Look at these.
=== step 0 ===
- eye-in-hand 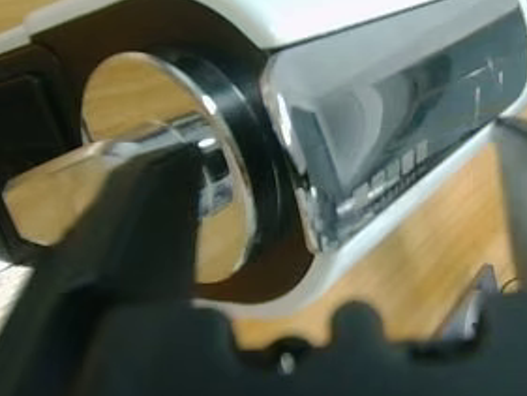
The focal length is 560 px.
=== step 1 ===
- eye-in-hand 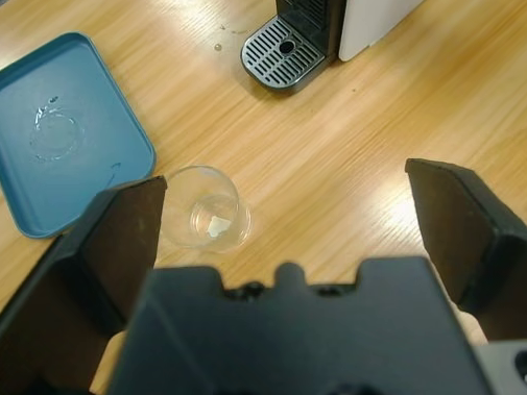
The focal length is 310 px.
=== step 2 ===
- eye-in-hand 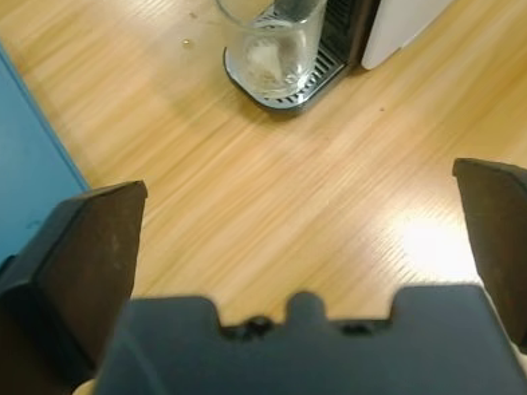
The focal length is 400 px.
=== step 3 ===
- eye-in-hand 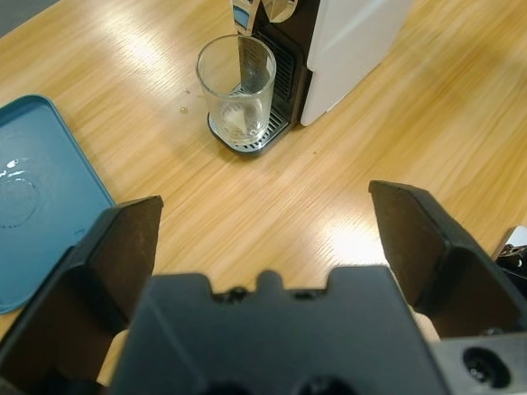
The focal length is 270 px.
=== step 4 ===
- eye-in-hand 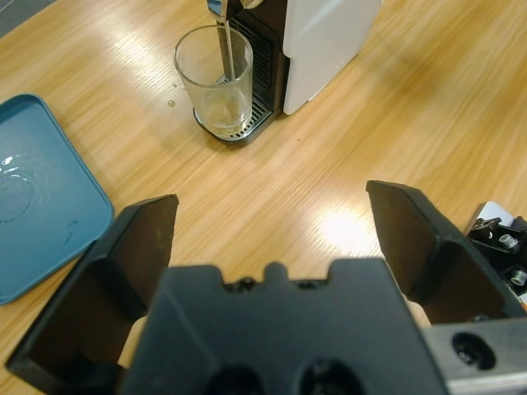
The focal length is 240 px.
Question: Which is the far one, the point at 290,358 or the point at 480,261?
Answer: the point at 480,261

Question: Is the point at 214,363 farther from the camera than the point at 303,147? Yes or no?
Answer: no

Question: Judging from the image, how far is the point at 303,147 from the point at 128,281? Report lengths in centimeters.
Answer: about 28.8 cm

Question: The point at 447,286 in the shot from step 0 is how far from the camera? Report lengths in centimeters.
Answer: about 66.3 cm

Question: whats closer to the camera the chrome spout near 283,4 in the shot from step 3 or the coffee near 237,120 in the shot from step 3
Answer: the chrome spout

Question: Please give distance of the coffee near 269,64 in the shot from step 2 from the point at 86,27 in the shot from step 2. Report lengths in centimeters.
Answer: about 19.0 cm

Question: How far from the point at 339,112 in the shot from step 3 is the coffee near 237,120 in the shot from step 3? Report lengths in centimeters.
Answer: about 16.3 cm

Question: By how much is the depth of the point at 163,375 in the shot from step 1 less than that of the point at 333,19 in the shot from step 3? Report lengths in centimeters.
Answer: 17.5 cm

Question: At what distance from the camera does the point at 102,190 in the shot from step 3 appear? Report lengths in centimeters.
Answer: about 31.4 cm

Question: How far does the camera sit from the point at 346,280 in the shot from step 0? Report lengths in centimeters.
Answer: about 50.3 cm

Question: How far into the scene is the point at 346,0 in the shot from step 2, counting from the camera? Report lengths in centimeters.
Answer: about 27.1 cm

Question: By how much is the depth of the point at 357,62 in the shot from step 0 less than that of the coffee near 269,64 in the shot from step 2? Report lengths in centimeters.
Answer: 13.7 cm

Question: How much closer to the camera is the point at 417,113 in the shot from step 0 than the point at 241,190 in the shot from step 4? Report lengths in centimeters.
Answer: 14.8 cm

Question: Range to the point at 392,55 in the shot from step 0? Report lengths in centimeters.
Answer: about 15.5 cm

